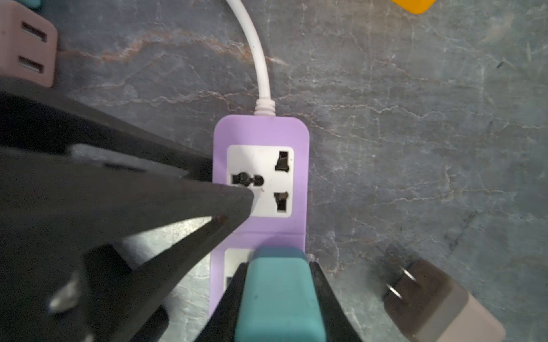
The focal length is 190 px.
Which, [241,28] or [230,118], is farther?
[241,28]

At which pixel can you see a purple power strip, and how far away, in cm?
(260, 130), 9.7 cm

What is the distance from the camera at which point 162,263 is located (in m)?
0.07

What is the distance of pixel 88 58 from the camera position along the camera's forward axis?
0.13m

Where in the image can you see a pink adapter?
(26, 44)

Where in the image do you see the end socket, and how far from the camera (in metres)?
(260,180), 0.098 metres

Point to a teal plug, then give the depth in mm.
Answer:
(278, 295), 63 mm

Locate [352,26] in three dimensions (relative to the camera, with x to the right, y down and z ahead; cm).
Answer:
(4.9, -8.5, 12.6)

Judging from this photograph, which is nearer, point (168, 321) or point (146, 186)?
point (146, 186)

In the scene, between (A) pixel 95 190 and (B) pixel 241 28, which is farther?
(B) pixel 241 28

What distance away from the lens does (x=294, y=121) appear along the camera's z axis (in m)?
0.10

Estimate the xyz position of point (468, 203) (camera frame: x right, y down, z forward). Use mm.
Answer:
(129, 25, 129)

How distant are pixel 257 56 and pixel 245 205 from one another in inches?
3.35

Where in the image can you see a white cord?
(255, 44)

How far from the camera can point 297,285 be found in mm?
69

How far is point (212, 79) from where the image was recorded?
0.417 ft

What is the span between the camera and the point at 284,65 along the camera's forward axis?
12.7cm

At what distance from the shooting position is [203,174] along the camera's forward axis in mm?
109

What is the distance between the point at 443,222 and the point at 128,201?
0.17m

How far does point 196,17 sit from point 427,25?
0.15 meters

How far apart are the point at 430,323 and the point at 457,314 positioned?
0.01 meters

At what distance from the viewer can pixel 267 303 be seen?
6.0cm
